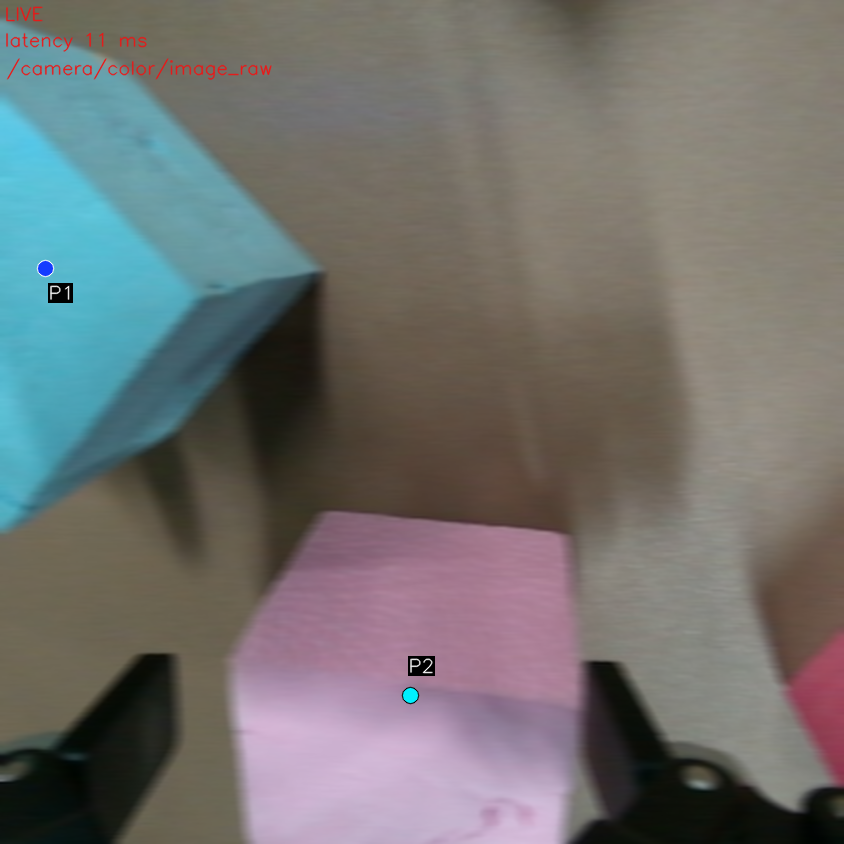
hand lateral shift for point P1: 5 cm to the left
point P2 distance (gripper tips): 6 cm
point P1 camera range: 10 cm
